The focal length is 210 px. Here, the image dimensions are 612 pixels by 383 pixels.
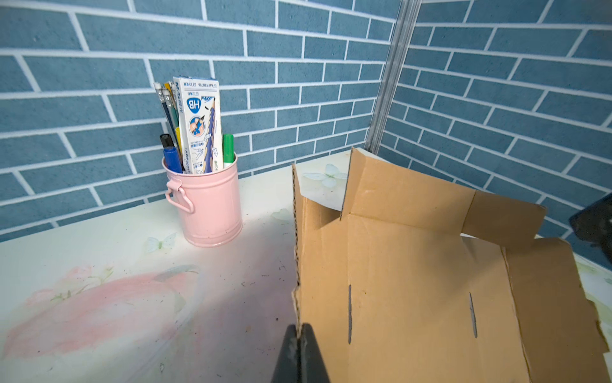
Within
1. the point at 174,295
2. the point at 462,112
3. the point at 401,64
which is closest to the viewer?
the point at 174,295

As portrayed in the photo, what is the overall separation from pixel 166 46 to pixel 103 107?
124mm

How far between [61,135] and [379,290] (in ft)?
1.486

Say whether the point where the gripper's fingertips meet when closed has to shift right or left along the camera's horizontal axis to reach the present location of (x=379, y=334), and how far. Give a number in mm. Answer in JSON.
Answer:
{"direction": "right", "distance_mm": 68}

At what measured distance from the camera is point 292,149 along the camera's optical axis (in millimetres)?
561

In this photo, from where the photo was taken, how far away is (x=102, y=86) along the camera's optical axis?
11.93 inches

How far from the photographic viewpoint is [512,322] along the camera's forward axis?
22.6 centimetres

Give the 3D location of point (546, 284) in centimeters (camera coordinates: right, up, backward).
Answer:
(25.0, -6.9, -21.4)

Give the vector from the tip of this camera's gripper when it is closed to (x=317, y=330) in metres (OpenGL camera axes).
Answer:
(0.014, -0.027, -0.053)

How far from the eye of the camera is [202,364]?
21.5 cm

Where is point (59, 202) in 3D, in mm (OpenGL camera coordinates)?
(-376, 11, -339)

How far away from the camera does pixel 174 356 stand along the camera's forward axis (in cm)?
21.9

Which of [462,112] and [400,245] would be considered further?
[462,112]

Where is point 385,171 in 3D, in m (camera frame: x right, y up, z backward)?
(0.080, 0.032, -0.194)

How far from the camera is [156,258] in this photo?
31.2 cm

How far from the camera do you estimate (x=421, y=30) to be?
0.542 meters

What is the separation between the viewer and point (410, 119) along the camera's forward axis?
62.5cm

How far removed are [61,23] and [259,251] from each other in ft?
1.175

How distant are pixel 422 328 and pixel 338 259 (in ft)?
0.335

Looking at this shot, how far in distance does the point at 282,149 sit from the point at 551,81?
1.757 feet

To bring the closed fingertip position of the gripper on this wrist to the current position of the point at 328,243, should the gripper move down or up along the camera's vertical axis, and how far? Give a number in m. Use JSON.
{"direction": "up", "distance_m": 0.025}

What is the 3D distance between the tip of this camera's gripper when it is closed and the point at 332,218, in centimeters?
10.5

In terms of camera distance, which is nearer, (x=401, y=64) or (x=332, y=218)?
(x=332, y=218)

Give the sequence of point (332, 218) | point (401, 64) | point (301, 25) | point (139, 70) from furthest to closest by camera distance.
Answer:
point (401, 64) → point (301, 25) → point (139, 70) → point (332, 218)

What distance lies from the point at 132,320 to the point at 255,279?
0.142m

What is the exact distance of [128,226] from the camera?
0.354m

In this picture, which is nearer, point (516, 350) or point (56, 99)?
point (516, 350)
